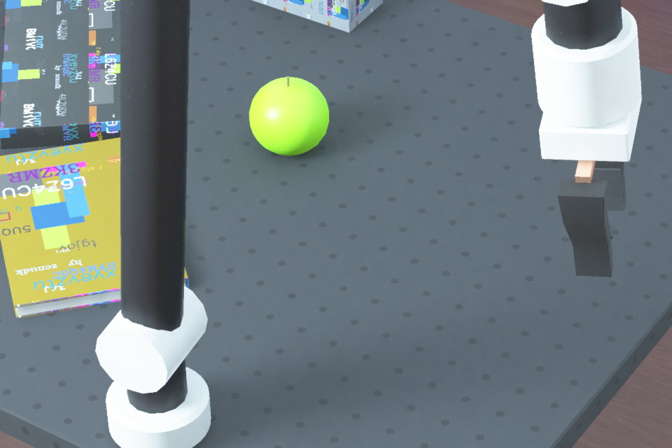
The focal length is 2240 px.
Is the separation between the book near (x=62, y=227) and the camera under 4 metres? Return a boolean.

True

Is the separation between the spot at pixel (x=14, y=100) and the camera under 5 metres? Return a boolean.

True

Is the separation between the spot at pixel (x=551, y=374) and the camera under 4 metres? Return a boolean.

True

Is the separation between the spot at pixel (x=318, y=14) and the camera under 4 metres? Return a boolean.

True

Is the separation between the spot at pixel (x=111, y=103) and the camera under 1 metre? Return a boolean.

False

